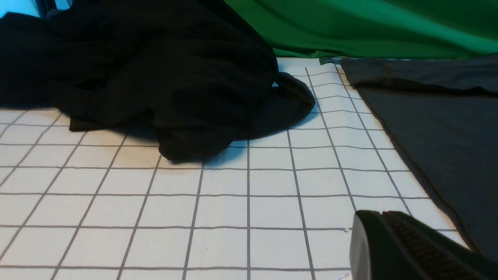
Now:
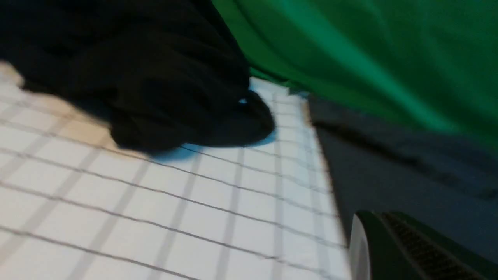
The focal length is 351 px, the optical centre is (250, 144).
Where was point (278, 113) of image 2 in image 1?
[315, 86]
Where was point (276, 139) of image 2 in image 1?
[319, 112]
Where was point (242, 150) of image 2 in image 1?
[288, 133]
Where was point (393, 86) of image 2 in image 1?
[428, 22]
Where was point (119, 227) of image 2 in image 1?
[196, 239]
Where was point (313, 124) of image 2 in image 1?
[353, 87]
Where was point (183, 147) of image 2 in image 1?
[231, 146]
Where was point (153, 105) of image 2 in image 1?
[192, 114]
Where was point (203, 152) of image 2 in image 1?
[251, 146]
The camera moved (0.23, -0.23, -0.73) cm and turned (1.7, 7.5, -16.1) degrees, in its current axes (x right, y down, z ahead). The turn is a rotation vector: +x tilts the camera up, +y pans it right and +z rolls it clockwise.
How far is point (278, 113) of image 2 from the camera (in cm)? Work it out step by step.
In image 1: (315, 86)
Lens distortion: small
With the camera's turn undone = (315, 86) rotated by (-1.7, -7.5, 16.1) degrees = (280, 111)
Disparity in x = 280 − 278 = 2 px, too small to triangulate
Depth by eye ≈ 54.4 cm
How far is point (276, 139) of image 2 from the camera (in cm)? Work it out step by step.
In image 1: (319, 112)
Lens distortion: small
With the camera's turn undone = (319, 112) rotated by (-1.7, -7.5, 16.1) degrees = (277, 136)
Disparity in y = 136 − 139 = -3 px, too small to triangulate
Depth by eye ≈ 48.2 cm
